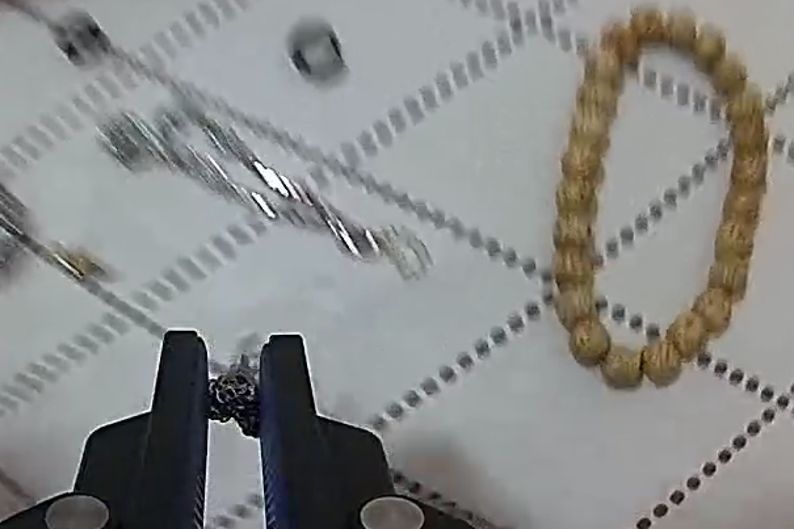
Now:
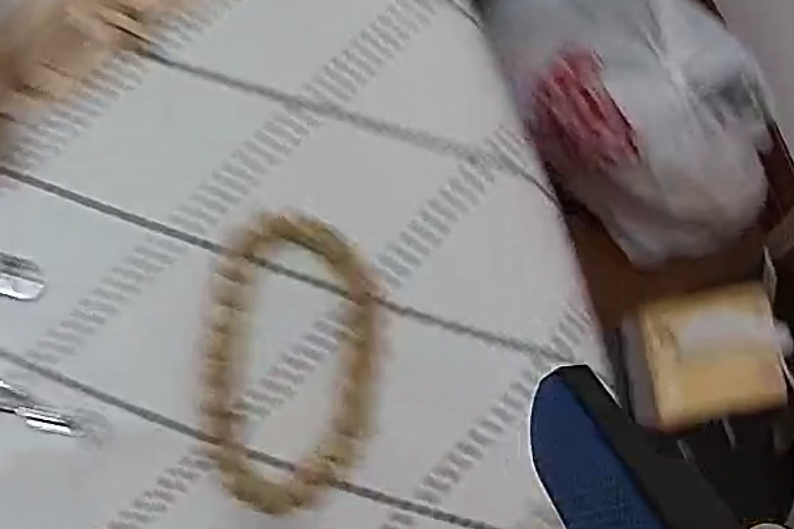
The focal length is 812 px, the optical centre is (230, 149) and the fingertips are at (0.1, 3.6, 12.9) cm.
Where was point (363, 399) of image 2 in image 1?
[747, 254]
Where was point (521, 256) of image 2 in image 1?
out of view
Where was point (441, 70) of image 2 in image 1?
out of view
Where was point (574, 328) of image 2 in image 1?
out of view
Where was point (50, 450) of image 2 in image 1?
[346, 276]
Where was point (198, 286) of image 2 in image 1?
[549, 86]
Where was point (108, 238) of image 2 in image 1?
[436, 20]
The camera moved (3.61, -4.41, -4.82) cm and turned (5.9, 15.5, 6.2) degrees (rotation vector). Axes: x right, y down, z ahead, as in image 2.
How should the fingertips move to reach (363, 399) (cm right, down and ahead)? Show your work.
Match in image 1: (747, 254)
Lens distortion: too large to triangulate
Depth by eye ≈ 23.6 cm
Right of the camera ≈ 4.1 cm
Down from the camera ≈ 7.6 cm
Offset = (right, down, depth) − fingertips = (4.1, 7.6, 23.6) − (0.1, 3.6, 12.9) = (4.0, 4.0, 10.7) cm
Is that point where the fingertips would close? no
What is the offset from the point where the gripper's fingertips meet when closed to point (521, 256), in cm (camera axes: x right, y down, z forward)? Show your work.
Match in image 1: out of view, so can't triangulate
Depth by eye ≈ 25.0 cm
Right of the camera ≈ 9.5 cm
Down from the camera ≈ 3.5 cm
Offset = (right, down, depth) − fingertips = (9.5, 3.5, 25.0) − (0.1, 3.6, 12.9) = (9.4, -0.1, 12.1) cm
Is that point where the fingertips would close? no
